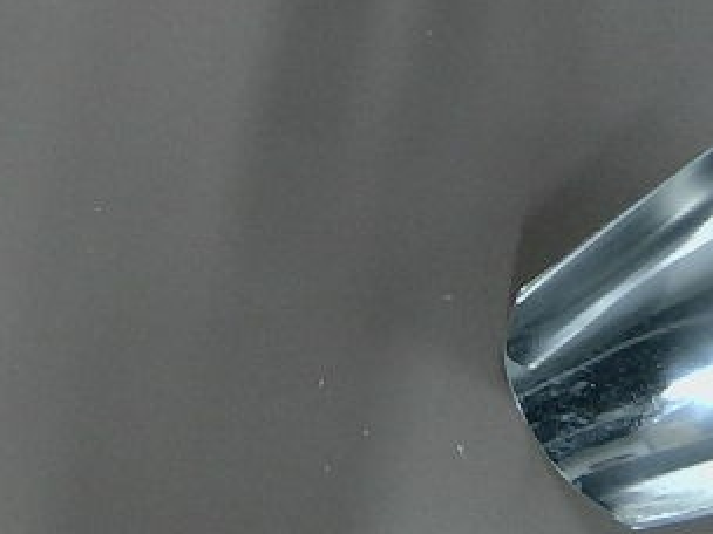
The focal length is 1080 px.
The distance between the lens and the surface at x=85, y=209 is 319 mm.
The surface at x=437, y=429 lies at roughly 312 mm from the camera.
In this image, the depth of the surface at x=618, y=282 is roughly 293 mm.
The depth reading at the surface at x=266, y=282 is 316 mm.
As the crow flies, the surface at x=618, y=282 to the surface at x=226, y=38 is 133 mm.
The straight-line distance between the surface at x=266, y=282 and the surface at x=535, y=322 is 78 mm.
